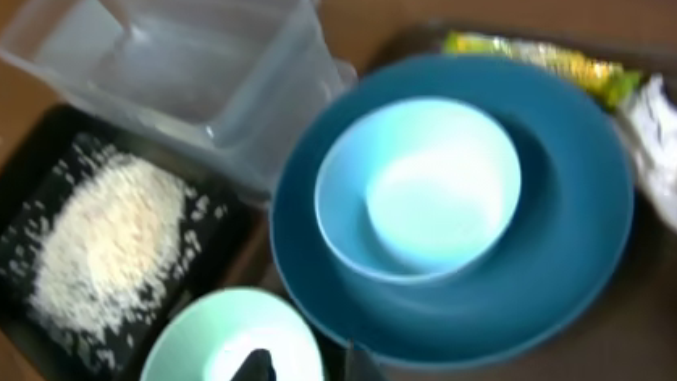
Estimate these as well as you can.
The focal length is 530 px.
Q1. Depth to the surface at column 109, row 310, please. Use centimeters.
A1. 39.9 cm

Q2. Nearer to camera: the surface at column 73, row 217, or the surface at column 441, row 228?
A2. the surface at column 441, row 228

Q3. I'm trying to tell which is farther from the camera, the surface at column 75, row 351 or the surface at column 466, row 120.
A3. the surface at column 75, row 351

Q4. Give an estimate of the distance between the surface at column 441, row 228 and the surface at column 466, row 120. Use centimeters.
A4. 6.9 cm

Q5. So how far away from us is the surface at column 49, row 373 in this picture in centimeters?
A5. 35.6 cm

Q6. How far away does the surface at column 280, row 160 sit from the point where this was shot in centimeters?
A6. 38.1 cm

Q7. Give the 3D distance separating the surface at column 49, row 373 and the surface at column 75, row 351. Use centimeters.
A7. 3.7 cm

Q8. Q: distance between the surface at column 280, row 160 and the surface at column 73, row 217 in centimeters?
A8. 22.2 cm

